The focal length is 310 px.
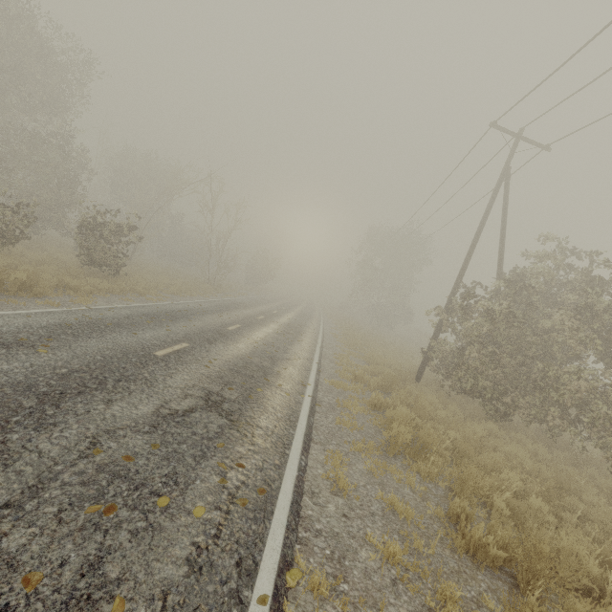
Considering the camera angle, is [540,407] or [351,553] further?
[540,407]

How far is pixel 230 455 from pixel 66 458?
1.91 m

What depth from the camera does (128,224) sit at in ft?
50.7

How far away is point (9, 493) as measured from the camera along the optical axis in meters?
2.73

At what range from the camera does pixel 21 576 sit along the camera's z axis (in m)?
2.19

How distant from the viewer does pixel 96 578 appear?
7.67 feet

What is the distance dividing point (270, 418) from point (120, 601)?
3.70 m

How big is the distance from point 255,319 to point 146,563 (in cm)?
1384

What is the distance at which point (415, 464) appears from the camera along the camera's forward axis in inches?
245

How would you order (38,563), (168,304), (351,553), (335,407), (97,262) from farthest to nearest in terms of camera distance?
1. (97,262)
2. (168,304)
3. (335,407)
4. (351,553)
5. (38,563)

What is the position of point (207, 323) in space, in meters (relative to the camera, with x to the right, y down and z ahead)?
(-3.83, 0.68, 11.83)

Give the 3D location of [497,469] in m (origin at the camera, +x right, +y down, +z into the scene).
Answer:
(4.24, 3.61, 6.77)

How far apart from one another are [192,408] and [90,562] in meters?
2.81

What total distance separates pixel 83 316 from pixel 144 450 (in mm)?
6309

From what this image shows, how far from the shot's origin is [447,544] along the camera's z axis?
4258 millimetres

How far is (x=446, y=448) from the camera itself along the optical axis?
7.62m

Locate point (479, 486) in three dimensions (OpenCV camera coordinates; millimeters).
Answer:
(3106, 3226, 5477)

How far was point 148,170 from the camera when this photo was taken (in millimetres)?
33906

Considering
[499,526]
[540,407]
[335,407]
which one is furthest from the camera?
[540,407]

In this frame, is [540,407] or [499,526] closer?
[499,526]

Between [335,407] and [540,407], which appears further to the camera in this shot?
[540,407]

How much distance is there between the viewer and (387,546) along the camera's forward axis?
371 cm

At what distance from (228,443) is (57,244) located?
2472 cm
